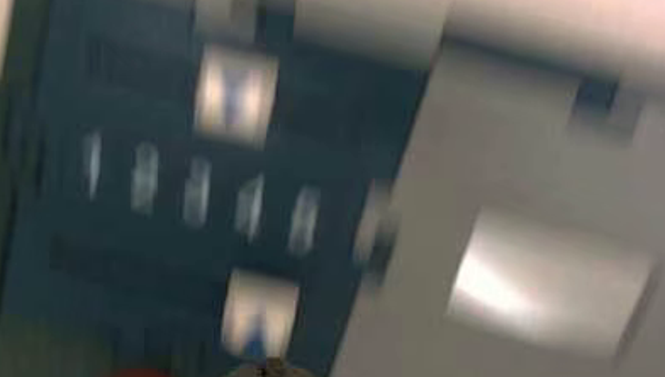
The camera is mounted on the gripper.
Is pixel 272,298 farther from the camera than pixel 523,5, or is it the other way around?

pixel 523,5

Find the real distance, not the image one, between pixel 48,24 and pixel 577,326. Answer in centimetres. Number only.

16.5

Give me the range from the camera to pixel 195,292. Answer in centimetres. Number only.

20.1

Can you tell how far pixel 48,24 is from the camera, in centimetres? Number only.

18.4

